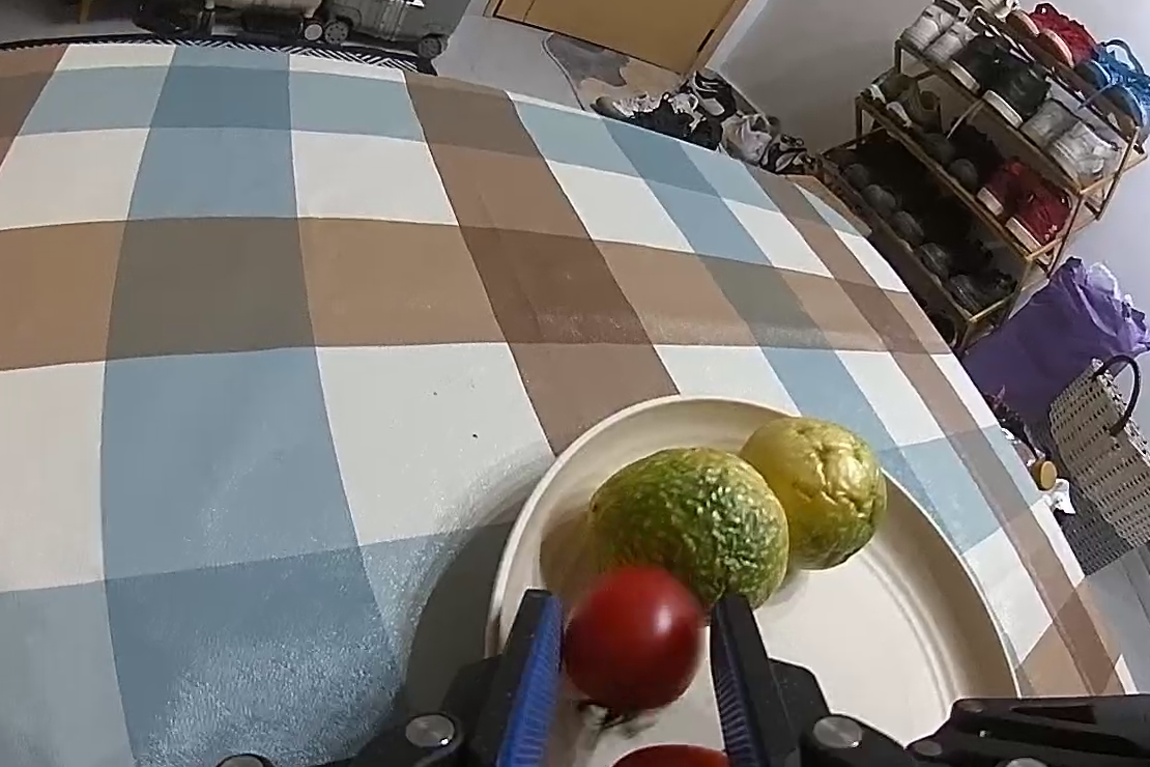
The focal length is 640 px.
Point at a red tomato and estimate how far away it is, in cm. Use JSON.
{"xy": [634, 634], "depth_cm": 11.9}
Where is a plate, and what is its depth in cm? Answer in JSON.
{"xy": [899, 634], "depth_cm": 21.7}
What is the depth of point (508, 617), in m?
0.129
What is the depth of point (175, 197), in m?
0.170
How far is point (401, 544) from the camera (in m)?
0.151
